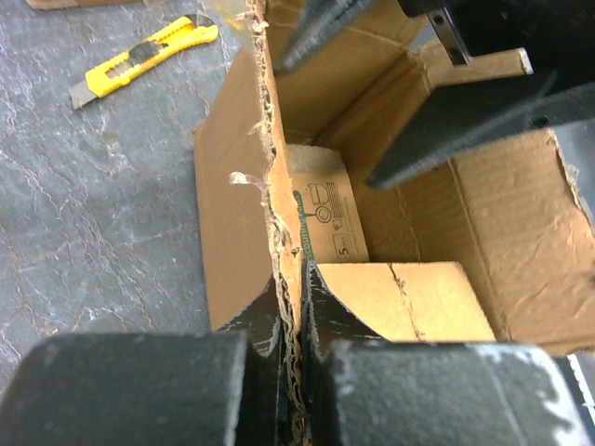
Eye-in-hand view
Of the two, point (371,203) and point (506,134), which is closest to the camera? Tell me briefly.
Going with point (506,134).
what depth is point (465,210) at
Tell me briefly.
Depth: 21.1 cm.
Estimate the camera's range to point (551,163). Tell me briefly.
Close to 18.9 cm.
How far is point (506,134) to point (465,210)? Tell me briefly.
I'd say 5.6 cm.
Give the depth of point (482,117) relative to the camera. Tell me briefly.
It's 16.8 cm away.
